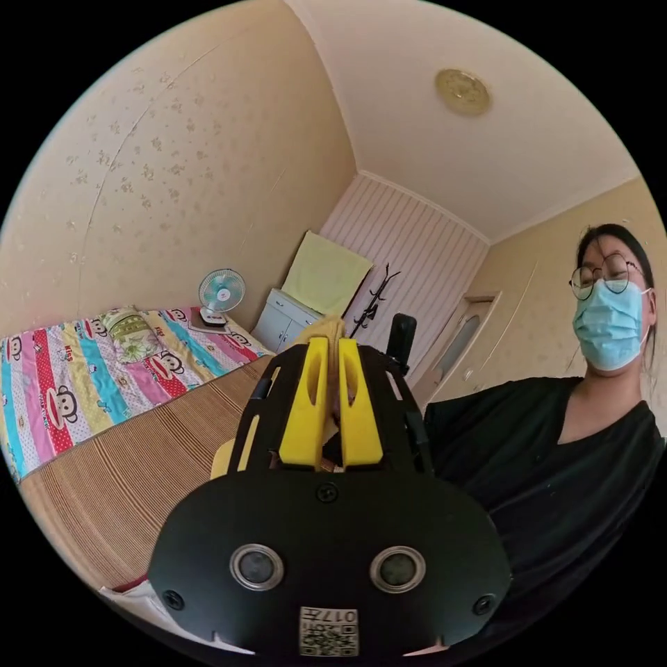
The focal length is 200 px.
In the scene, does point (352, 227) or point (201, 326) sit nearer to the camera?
point (201, 326)

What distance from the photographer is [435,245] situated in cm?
261.7

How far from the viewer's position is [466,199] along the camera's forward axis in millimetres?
1971

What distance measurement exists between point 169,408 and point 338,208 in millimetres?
3405

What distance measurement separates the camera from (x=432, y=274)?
2.701m

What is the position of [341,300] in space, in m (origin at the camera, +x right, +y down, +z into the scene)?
(0.050, -0.550, 2.727)

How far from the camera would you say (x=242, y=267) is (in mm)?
1968

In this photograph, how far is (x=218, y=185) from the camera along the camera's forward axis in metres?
1.109

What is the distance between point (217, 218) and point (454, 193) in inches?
117.30

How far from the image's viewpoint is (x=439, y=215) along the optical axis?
2523 mm

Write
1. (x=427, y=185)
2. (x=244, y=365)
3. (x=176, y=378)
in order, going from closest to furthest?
1. (x=176, y=378)
2. (x=244, y=365)
3. (x=427, y=185)

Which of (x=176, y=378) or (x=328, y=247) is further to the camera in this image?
(x=328, y=247)

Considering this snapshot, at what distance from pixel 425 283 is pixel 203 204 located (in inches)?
114.95

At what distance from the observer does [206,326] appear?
149.9 centimetres

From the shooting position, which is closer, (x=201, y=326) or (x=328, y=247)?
(x=201, y=326)

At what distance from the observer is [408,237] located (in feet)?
8.825

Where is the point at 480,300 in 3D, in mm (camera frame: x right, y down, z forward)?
(1919, -525, 2195)

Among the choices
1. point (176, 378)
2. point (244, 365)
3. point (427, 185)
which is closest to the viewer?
point (176, 378)

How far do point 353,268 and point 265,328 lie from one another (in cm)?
155.4

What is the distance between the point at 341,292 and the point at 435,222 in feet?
6.309

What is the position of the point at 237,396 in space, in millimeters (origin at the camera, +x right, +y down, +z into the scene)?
(-635, 358, 1109)

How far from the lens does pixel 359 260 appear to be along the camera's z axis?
2592 mm

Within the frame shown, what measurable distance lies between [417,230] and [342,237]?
1.207 m
